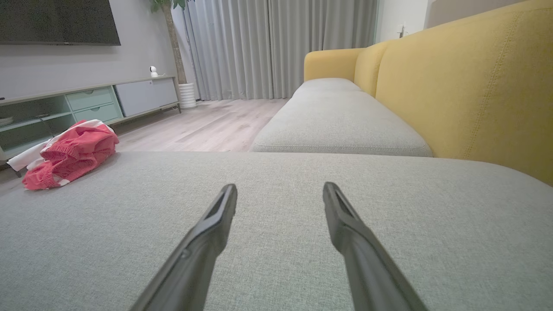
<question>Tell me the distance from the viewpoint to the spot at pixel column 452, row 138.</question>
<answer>Depth: 0.55 m.</answer>
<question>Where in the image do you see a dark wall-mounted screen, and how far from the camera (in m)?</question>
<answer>column 55, row 22, 1.74 m</answer>
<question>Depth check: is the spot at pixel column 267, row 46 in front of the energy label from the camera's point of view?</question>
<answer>I'd need a view that shows the energy label, and this one doesn't.</answer>
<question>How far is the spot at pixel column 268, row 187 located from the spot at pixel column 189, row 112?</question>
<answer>It comes to 3.16 m.</answer>
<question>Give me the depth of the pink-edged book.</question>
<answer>The camera can't see the pink-edged book from here.</answer>
